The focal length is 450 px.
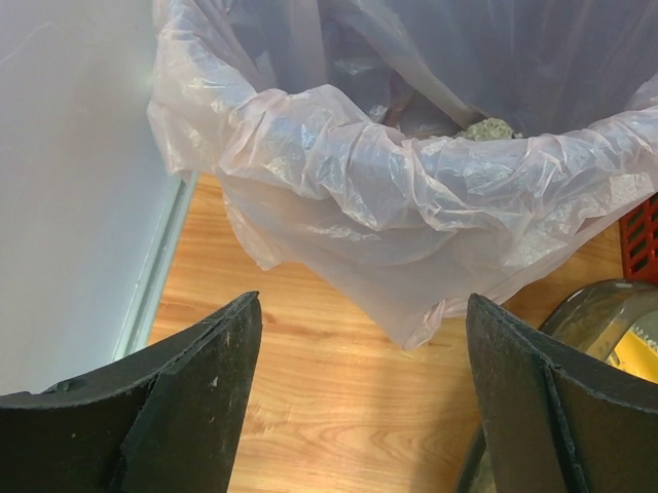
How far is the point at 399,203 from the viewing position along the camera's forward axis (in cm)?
13.2

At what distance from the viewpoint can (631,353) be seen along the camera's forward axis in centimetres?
28.4

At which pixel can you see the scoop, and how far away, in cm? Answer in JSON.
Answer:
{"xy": [647, 363], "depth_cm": 28.4}

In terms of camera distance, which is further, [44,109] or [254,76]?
[44,109]

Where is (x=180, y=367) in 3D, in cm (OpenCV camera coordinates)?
(-2.8, 2.3, 8.8)

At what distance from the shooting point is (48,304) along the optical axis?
39.8 cm

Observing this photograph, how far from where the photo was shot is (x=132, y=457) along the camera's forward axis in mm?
69

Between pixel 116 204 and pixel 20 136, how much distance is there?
115 mm

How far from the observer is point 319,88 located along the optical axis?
16.3 centimetres

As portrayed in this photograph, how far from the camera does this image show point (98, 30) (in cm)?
41.8

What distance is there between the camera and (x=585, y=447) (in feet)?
0.218

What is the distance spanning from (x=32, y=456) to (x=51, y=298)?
1.323ft

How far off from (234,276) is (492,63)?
29.8 centimetres

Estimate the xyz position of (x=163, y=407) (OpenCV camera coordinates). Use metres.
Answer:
(-0.028, 0.028, 0.079)

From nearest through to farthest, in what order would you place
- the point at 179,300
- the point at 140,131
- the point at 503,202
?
the point at 503,202, the point at 179,300, the point at 140,131

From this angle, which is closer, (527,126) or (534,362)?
(534,362)

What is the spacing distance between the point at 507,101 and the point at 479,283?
26.4 cm

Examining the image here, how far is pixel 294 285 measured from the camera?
428mm

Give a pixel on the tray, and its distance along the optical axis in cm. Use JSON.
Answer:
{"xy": [592, 313], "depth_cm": 28.4}
